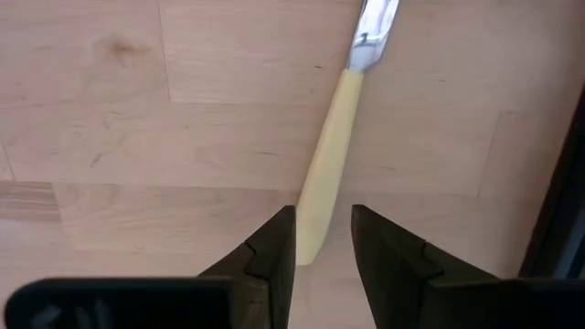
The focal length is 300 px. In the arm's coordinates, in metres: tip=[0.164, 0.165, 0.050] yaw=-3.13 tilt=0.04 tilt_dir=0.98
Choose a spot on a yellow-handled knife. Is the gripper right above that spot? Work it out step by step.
Yellow-handled knife: pixel (325, 164)
Where the gripper would land: (315, 158)
Offset right in the picture ≈ 0.006 m
Offset up in the picture ≈ -0.003 m
Picture right, in the arm's axes = (cos(yaw), sin(yaw)) = (cos(-3.13), sin(-3.13)) = (-1.000, -0.012)
Picture up, in the arm's axes = (-sin(yaw), cos(yaw)) = (0.012, -1.000)
Move = offset right · picture right + offset up · picture up = 0.006 · (-1.000, -0.012) + (-0.003) · (0.012, -1.000) = (-0.006, 0.003) m
New position = tip + move = (0.164, 0.165) + (-0.006, 0.003) = (0.158, 0.168) m
Distance to move = √((-0.006)² + 0.003²) = 0.007 m
Lined up (within 0.02 m)? 0.007 < 0.02, so yes
